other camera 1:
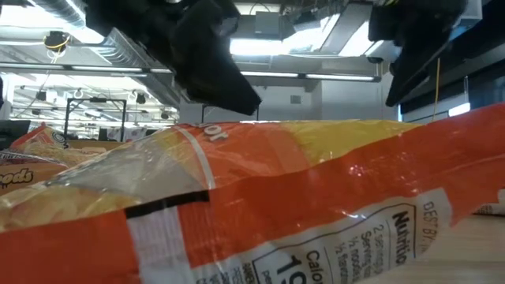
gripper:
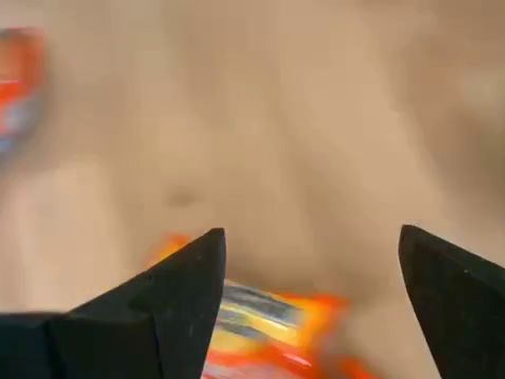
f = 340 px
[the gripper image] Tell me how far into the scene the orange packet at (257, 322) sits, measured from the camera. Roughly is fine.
19 cm
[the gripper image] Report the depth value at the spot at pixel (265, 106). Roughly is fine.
26 cm
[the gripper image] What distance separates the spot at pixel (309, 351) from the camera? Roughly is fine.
20 cm
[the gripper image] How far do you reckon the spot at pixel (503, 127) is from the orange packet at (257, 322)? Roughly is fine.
21 cm
